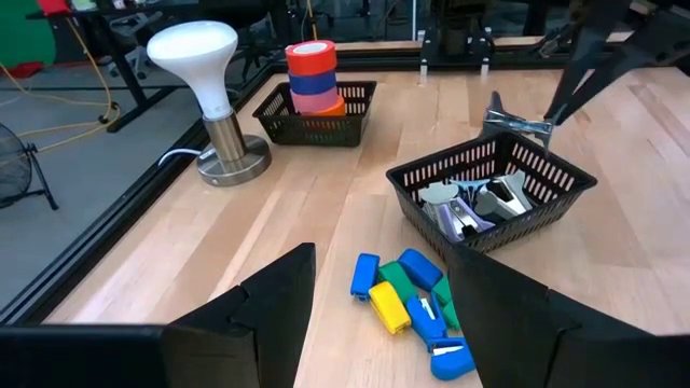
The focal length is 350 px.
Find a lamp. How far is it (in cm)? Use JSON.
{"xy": [190, 49], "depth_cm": 35.4}
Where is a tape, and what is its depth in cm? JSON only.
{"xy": [309, 55], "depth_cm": 42.0}
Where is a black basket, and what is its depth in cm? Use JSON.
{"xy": [501, 154], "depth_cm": 39.3}
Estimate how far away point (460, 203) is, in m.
0.32
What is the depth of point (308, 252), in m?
0.10
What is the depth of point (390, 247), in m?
0.34
